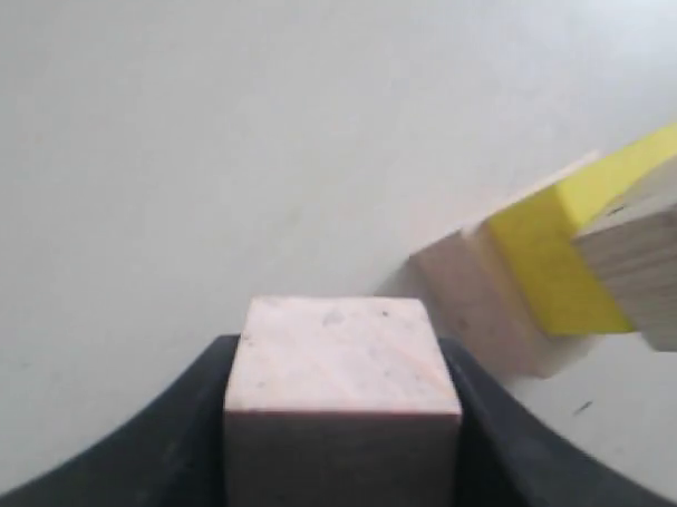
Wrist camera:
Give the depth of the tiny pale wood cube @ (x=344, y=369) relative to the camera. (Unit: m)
0.099 m
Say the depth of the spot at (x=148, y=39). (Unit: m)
0.321 m
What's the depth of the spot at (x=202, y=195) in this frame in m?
0.318 m
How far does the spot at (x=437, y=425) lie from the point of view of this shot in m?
0.087 m
